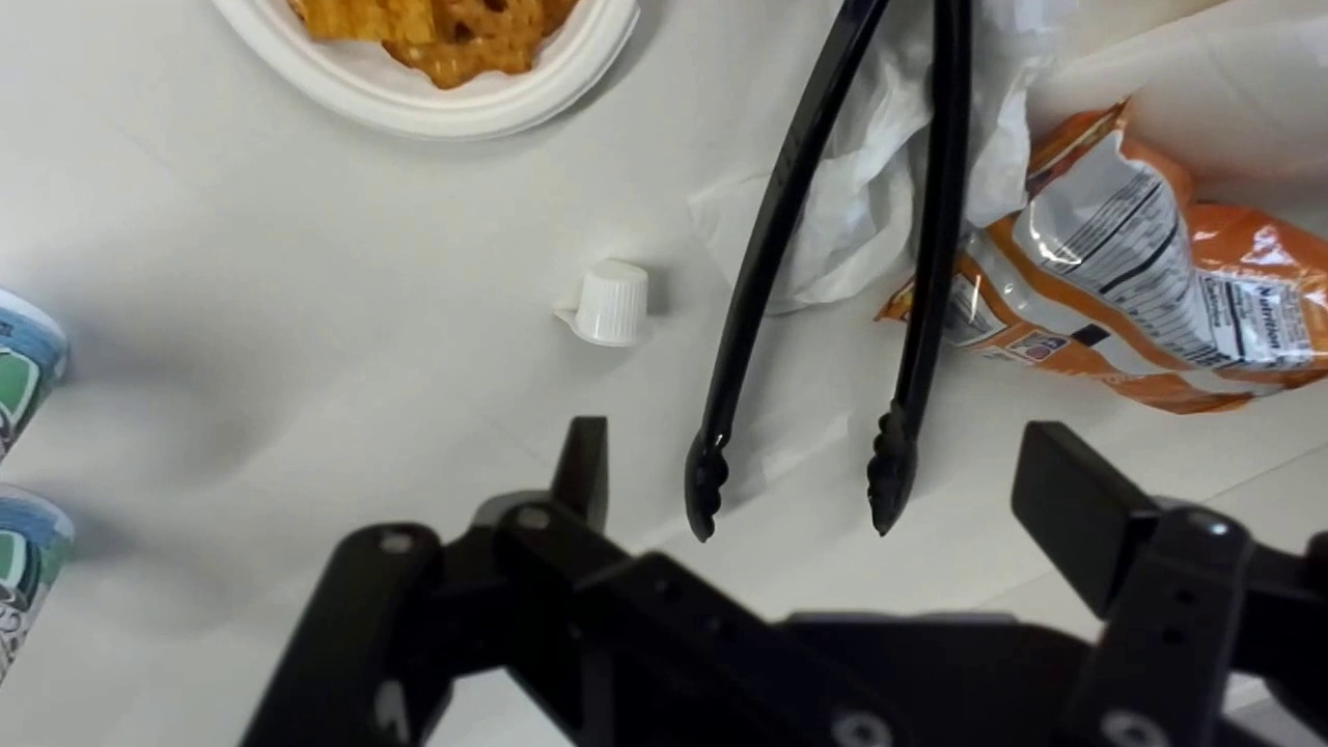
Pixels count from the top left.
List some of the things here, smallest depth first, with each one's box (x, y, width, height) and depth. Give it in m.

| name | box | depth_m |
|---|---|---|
| crumpled white napkin | [690, 0, 387, 313] | 0.272 |
| white paper bowl | [213, 0, 426, 140] | 0.272 |
| orange snack bag | [946, 102, 382, 311] | 0.280 |
| white plastic cap | [556, 260, 92, 88] | 0.317 |
| black tongs | [685, 0, 287, 542] | 0.375 |

